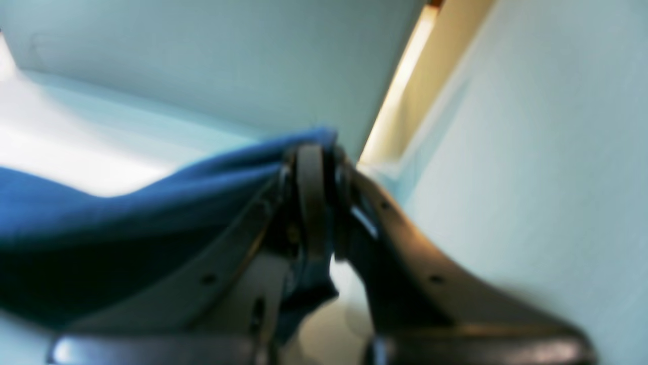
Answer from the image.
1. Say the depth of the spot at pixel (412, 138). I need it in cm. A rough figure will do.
Estimated at 53 cm.
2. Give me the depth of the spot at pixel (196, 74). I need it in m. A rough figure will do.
The camera is 0.48 m from the spot at pixel (196, 74).
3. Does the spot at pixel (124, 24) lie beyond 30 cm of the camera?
yes
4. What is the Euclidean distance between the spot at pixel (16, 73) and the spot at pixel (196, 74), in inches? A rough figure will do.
Just about 15 in.
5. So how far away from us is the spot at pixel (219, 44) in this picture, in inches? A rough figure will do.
About 17 in.
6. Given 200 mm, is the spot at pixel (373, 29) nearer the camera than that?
no
